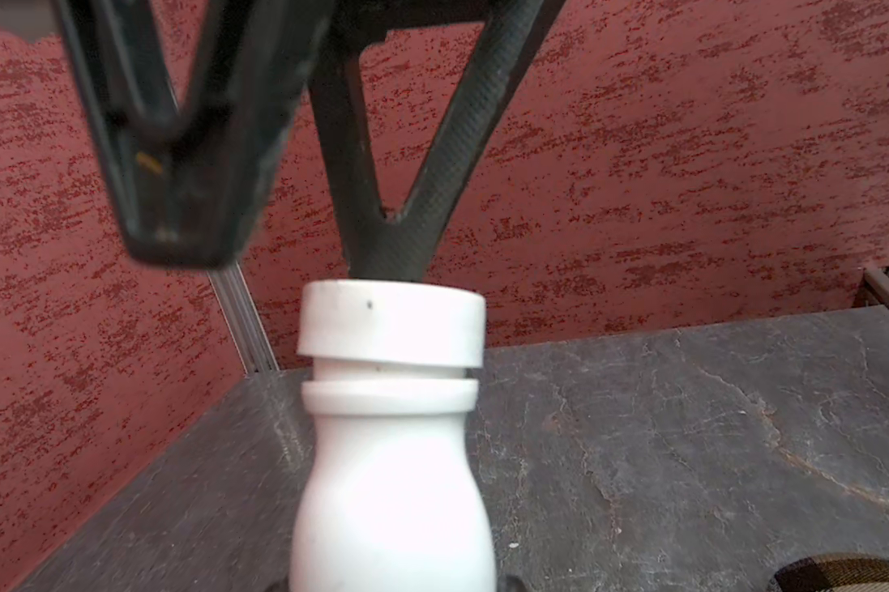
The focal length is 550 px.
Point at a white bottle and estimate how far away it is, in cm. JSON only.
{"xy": [390, 551], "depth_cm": 7.6}
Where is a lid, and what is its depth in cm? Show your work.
Position in the image: (362, 317)
Edges: (301, 315), (483, 329)
Apparent size = √((483 - 301)² + (329 - 315)²) = 183 px
Real size ≈ 2.9 cm
Distance from the camera = focal length · real size / apparent size = 550 · 2.9 / 183 = 8.7 cm
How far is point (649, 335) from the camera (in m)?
0.53
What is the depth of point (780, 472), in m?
0.34
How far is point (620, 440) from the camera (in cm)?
41.2
